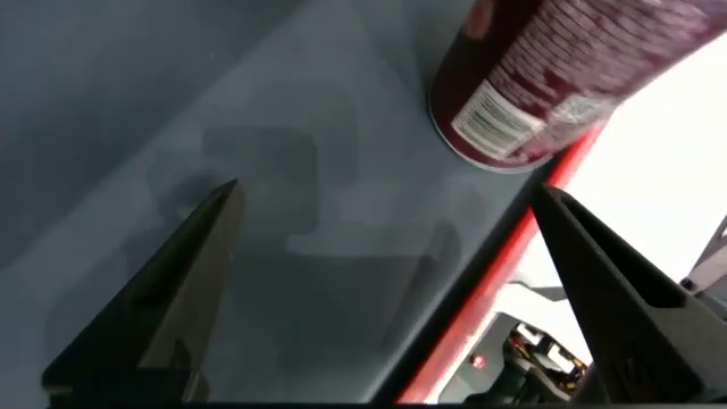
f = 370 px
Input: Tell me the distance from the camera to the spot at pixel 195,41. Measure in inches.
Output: 6.4
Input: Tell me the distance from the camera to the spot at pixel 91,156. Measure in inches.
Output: 5.8
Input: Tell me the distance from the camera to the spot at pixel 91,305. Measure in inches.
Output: 5.2
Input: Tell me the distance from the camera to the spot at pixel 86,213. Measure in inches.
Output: 5.5
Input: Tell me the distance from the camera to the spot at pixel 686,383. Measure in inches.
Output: 2.6
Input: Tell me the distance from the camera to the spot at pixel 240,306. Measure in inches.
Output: 5.4
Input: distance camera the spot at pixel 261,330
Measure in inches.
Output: 5.3
